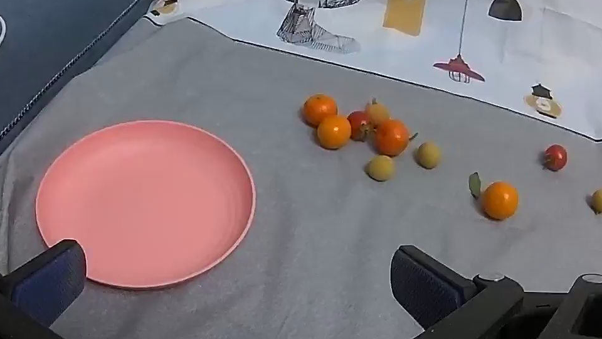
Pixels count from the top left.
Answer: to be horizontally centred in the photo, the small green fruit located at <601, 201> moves left.
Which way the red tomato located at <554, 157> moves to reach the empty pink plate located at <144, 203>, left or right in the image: left.
